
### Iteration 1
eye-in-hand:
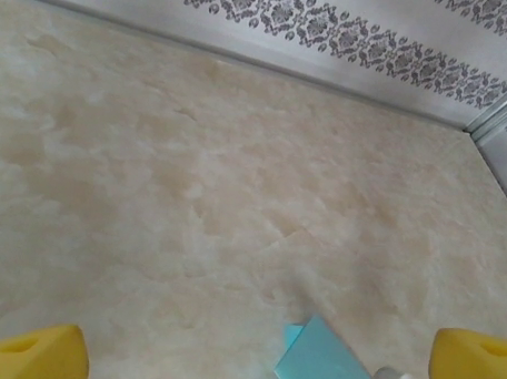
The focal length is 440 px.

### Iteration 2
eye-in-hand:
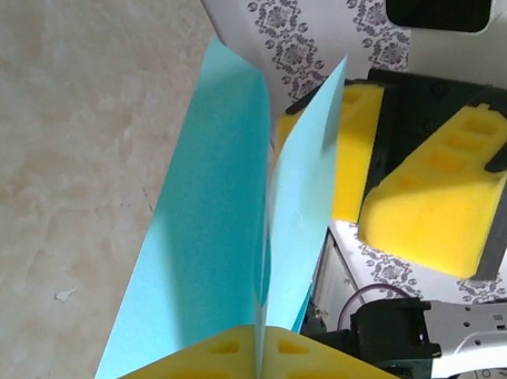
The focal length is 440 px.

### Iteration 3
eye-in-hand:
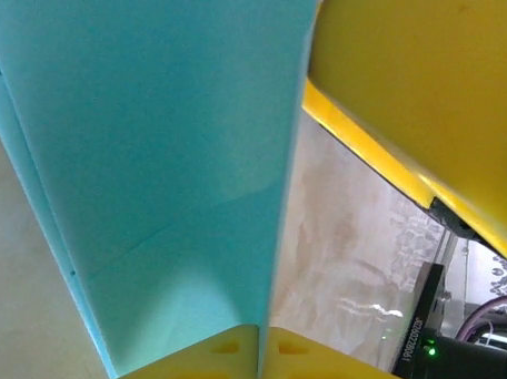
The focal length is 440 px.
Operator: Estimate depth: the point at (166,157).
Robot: 8.7 centimeters.
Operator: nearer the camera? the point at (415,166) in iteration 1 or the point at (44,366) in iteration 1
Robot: The point at (44,366) in iteration 1.
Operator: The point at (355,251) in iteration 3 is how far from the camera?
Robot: 20.6 centimeters.
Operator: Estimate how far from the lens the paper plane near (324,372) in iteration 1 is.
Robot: 36.8 centimeters.
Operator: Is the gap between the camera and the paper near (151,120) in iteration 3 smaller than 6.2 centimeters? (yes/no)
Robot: No.
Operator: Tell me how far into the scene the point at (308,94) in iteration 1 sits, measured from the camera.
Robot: 63.8 centimeters.
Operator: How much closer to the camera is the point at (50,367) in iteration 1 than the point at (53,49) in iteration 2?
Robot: 23.9 centimeters.
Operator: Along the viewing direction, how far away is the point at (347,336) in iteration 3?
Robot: 20.9 centimeters.
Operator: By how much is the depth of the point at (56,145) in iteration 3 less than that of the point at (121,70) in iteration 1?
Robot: 41.0 centimeters.
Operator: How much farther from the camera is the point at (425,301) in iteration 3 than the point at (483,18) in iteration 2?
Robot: 20.4 centimeters.
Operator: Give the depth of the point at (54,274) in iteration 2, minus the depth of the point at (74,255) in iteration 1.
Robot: -7.4 centimeters.
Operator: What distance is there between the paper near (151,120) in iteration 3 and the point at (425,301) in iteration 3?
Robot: 33.7 centimeters.
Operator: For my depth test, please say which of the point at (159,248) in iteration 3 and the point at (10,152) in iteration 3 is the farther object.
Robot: The point at (159,248) in iteration 3.
